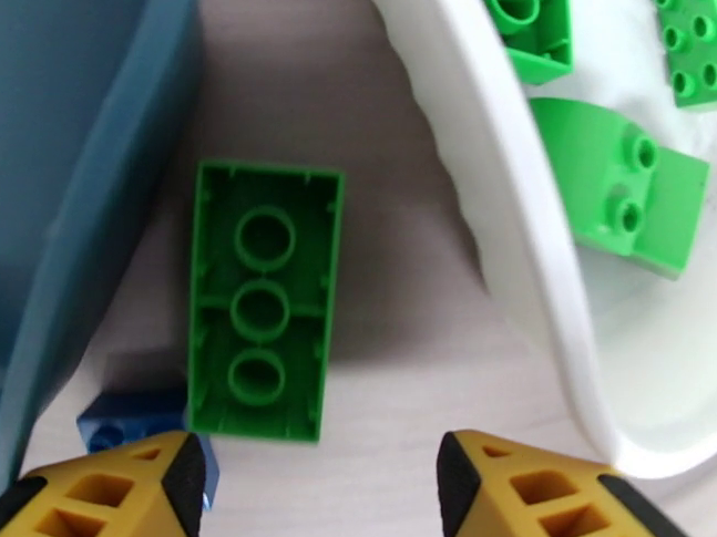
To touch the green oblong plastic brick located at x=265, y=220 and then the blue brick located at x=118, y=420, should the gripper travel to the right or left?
Left
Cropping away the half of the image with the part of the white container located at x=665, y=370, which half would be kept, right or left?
Left
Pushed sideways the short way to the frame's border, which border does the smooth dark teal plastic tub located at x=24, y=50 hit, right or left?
Left
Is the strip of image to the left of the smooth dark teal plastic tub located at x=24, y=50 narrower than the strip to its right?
Yes
